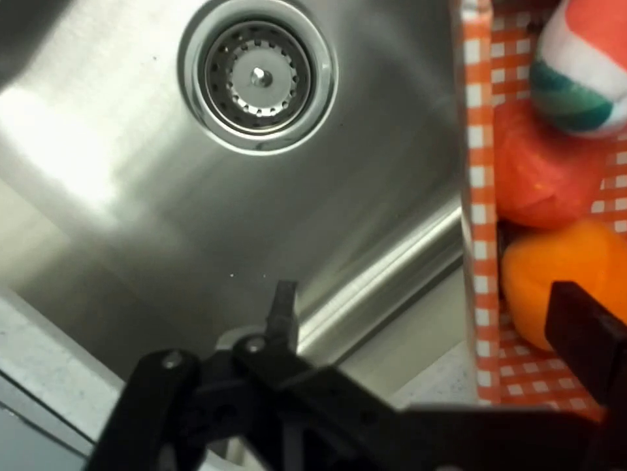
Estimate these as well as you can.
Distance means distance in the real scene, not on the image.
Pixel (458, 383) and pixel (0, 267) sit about 35 cm from each other.
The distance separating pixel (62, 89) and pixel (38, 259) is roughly 13 cm.
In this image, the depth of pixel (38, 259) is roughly 39 cm.
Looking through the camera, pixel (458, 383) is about 26 cm away.
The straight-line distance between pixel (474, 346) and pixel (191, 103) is 30 cm.
